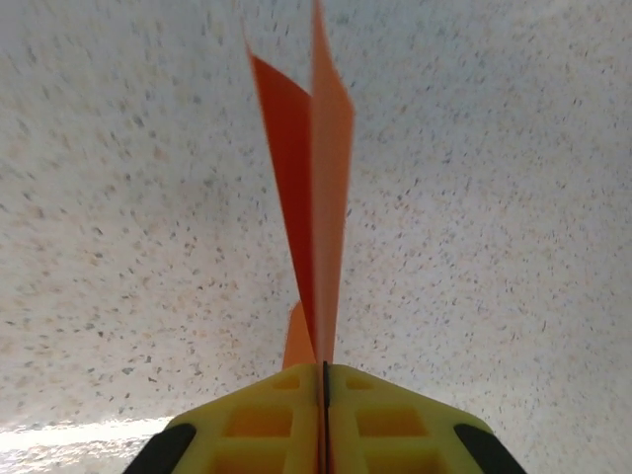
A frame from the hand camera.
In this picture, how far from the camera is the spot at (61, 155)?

about 16.2 cm

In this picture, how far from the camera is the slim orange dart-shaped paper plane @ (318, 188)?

about 21.2 cm

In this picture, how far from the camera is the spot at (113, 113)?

about 16.9 cm

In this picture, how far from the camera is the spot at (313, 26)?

about 20.2 cm

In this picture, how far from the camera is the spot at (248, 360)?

about 20.0 cm

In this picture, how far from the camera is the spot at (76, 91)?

about 16.3 cm

